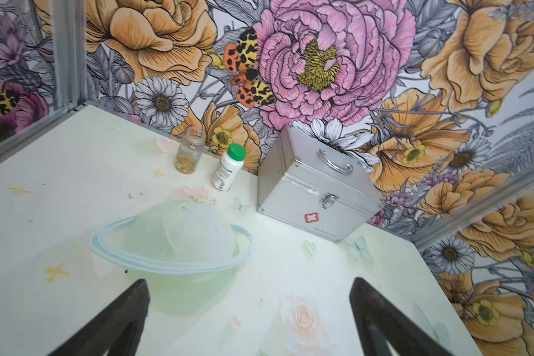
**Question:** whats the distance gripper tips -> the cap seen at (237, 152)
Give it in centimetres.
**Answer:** 35.6

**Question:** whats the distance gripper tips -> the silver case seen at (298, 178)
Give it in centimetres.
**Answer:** 35.7

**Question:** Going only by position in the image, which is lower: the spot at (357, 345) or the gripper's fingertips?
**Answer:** the spot at (357, 345)

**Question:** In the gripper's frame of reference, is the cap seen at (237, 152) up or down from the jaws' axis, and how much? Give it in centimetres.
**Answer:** down by 7.0

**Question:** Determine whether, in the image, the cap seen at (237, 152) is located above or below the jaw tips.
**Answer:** above

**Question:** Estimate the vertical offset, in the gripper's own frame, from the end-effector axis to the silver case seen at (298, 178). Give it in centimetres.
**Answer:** down by 11.6

